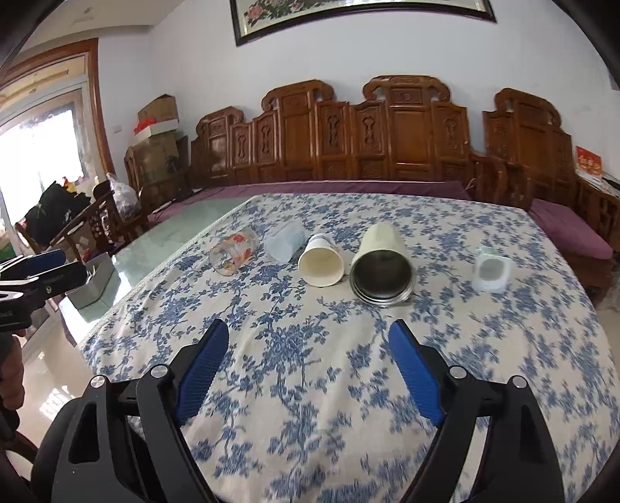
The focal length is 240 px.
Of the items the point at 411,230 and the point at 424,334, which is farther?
the point at 411,230

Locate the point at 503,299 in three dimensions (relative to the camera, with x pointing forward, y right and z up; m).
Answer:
(0.281, 0.309, -0.062)

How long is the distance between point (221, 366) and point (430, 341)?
27.0cm

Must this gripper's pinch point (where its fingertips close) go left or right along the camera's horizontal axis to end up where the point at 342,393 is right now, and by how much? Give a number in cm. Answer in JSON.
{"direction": "right", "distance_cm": 3.5}

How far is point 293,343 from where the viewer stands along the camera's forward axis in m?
0.295

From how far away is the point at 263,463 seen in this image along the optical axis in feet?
0.541

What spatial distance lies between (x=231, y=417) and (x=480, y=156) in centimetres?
118.0

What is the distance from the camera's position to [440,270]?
1.219ft

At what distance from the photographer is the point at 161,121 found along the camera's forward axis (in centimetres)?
157.0

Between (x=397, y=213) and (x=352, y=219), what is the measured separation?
0.415ft

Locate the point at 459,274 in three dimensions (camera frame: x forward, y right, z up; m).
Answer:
(0.353, 0.260, -0.023)

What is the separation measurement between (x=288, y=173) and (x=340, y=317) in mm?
1362

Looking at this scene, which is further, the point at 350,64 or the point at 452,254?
the point at 350,64

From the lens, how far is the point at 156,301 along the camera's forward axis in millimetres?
409

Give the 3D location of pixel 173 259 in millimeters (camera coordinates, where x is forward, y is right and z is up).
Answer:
(554, -354, 3)

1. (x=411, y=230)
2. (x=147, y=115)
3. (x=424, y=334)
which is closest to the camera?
(x=424, y=334)

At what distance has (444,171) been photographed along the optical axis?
1106 millimetres

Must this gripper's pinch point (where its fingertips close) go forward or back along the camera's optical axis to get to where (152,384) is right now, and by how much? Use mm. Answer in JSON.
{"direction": "back", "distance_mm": 67}

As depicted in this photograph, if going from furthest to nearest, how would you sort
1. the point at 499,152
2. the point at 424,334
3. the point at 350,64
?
the point at 350,64, the point at 499,152, the point at 424,334

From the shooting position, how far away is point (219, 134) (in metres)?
1.626

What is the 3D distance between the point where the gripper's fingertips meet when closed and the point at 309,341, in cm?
18.0

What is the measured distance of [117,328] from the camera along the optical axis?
34.4 centimetres

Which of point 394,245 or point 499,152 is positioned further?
point 499,152

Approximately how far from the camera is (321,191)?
120.5cm

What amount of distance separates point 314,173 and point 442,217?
1041mm

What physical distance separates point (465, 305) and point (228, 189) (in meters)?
1.698

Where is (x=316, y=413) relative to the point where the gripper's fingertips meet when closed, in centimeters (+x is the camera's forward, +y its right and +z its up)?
(8.1, 0.7, -12.2)
